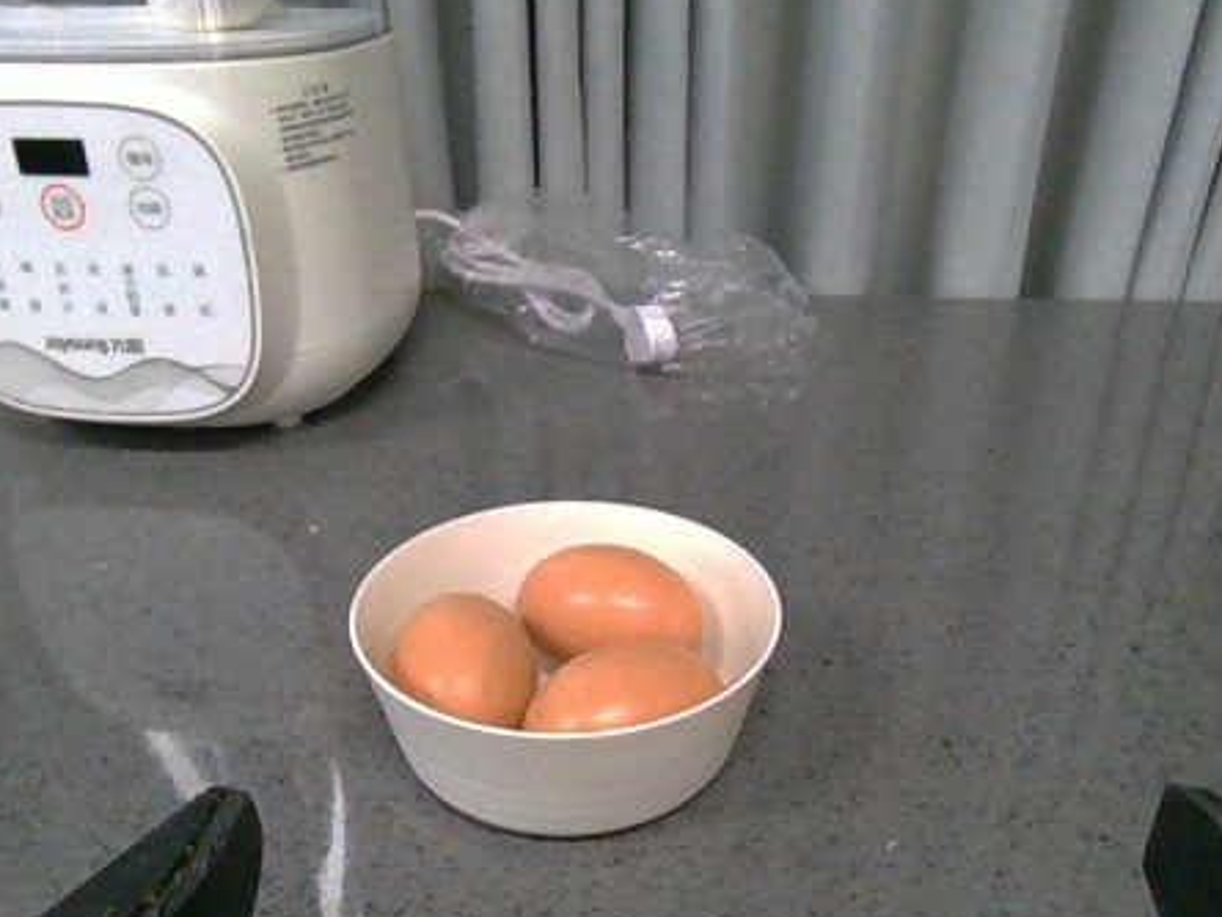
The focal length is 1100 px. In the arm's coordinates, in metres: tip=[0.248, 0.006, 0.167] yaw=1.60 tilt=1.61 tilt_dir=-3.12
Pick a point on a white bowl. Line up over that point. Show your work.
White bowl: at (606, 780)
Where the gripper would land: below the image
Gap right in the image ≈ -0.007 m
Gap up in the image ≈ 0.138 m
Image right, in the arm's axes = (cos(yaw), sin(yaw)) = (cos(1.60), sin(1.60)) = (-0.029, 1.000)
Image up, in the arm's axes = (-sin(yaw), cos(yaw)) = (-1.000, -0.029)
Move = gap right · image right + gap up · image up = -0.007 · (-0.029, 1.000) + 0.138 · (-1.000, -0.029) = (-0.138, -0.011) m
New position = tip + move = (0.248, 0.006) + (-0.138, -0.011) = (0.110, -0.005) m
Distance to move = √((-0.138)² + (-0.011)²) = 0.138 m
Lined up already (within 0.02 m)? 0.138 ≥ 0.02, so no
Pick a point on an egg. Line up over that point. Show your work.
Egg: at (461, 656)
Where the gripper would land: below the image
Gap right in the image ≈ -0.046 m
Gap up in the image ≈ 0.173 m
Image right, in the arm's axes = (cos(yaw), sin(yaw)) = (cos(1.60), sin(1.60)) = (-0.029, 1.000)
Image up, in the arm's axes = (-sin(yaw), cos(yaw)) = (-1.000, -0.029)
Move = gap right · image right + gap up · image up = -0.046 · (-0.029, 1.000) + 0.173 · (-1.000, -0.029) = (-0.172, -0.051) m
New position = tip + move = (0.248, 0.006) + (-0.172, -0.051) = (0.076, -0.045) m
Distance to move = √((-0.172)² + (-0.051)²) = 0.179 m
Lined up already (within 0.02 m)? 0.179 ≥ 0.02, so no
